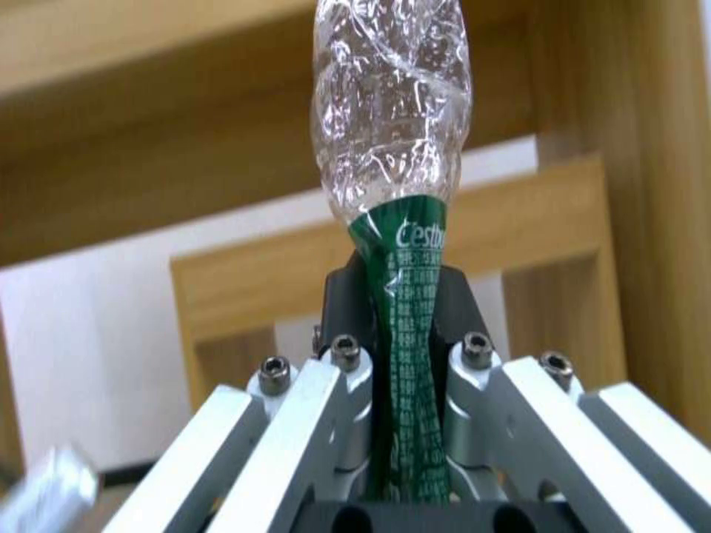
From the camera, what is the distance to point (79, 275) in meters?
0.880
